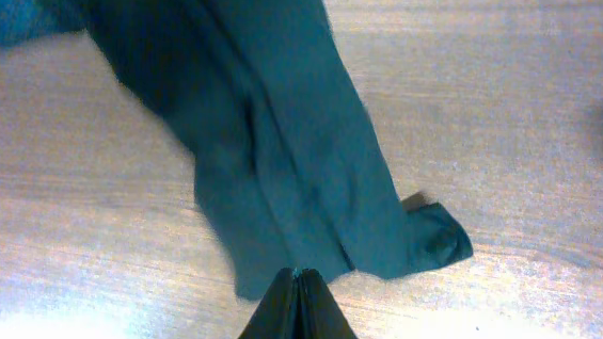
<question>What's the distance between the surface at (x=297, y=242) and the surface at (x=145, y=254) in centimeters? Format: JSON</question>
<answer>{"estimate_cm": 18.1}</answer>
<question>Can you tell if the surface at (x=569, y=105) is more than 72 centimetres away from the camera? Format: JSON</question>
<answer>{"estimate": false}</answer>
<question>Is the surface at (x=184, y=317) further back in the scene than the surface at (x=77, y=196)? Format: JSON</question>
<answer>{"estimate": false}</answer>
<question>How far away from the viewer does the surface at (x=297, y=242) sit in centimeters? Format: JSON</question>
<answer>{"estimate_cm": 36.7}</answer>
